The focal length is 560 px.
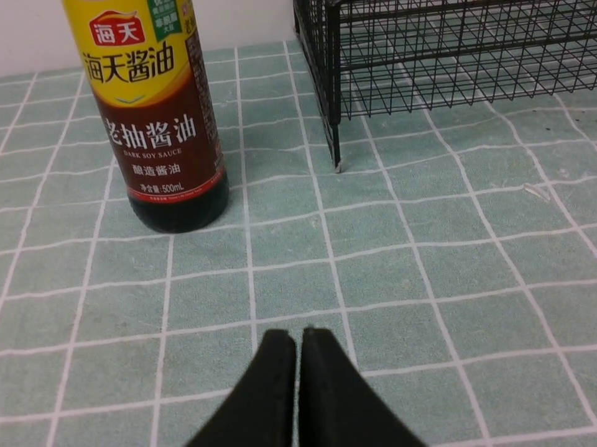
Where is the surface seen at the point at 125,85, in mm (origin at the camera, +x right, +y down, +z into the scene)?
(-80, -64, 259)

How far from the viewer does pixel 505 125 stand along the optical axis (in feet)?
1.322

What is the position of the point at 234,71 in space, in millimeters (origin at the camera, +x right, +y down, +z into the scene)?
(-57, -135, 499)

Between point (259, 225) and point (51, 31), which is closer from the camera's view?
point (259, 225)

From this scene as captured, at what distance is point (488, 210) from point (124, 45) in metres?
0.219

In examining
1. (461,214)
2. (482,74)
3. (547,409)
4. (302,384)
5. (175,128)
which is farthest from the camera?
(482,74)

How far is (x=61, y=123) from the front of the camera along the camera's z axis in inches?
17.67

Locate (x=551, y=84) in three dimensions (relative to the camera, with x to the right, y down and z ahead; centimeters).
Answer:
(19.2, -10.6, 43.6)

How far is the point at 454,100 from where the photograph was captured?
43.4 centimetres

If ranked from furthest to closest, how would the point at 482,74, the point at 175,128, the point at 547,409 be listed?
the point at 482,74 → the point at 175,128 → the point at 547,409

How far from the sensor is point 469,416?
235 mm

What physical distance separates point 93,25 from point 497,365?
0.229 m

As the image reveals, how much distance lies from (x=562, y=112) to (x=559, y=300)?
186 mm

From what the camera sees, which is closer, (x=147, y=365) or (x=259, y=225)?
(x=147, y=365)

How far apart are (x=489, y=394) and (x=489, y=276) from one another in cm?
7.1

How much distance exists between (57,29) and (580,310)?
0.479 m

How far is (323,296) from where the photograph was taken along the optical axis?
11.48 inches

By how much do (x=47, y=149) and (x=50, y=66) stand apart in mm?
153

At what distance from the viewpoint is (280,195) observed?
360mm

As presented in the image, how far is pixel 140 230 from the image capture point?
34.2 cm

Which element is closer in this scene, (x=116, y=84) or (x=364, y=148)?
(x=116, y=84)

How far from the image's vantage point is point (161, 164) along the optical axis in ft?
0.963

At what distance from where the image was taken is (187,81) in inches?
10.71
